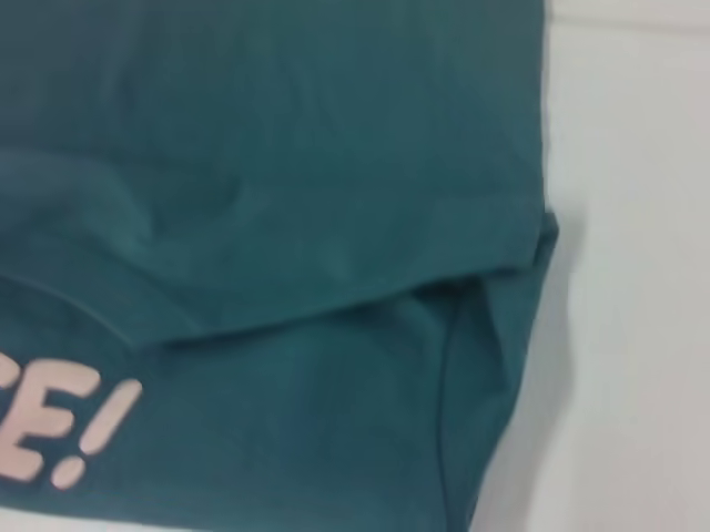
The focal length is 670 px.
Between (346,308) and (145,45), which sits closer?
(346,308)

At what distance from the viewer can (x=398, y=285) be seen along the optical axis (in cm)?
29.9

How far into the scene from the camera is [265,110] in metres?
0.36

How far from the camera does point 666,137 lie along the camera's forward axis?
32.7 cm

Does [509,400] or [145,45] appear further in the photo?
[145,45]

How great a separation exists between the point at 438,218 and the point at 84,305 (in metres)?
0.17

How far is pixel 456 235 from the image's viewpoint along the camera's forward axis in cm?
30.5

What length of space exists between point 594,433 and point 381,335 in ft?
0.31

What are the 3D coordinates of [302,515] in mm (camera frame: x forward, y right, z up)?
(263, -23, -97)

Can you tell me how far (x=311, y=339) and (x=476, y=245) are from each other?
0.277 ft

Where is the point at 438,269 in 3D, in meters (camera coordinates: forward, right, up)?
(0.297, 0.034, -0.001)

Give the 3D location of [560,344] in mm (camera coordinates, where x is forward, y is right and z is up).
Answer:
(288, 85, -33)

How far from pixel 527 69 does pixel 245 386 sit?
0.22 metres

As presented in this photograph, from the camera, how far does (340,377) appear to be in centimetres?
28.8

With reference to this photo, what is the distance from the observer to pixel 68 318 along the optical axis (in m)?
0.32

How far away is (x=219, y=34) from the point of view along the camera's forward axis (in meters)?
0.39

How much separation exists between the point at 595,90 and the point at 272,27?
180 mm

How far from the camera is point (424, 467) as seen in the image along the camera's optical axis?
0.866 ft

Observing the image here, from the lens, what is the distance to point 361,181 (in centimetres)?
33.3

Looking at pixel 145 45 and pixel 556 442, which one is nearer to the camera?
pixel 556 442

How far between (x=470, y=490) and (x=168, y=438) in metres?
0.12
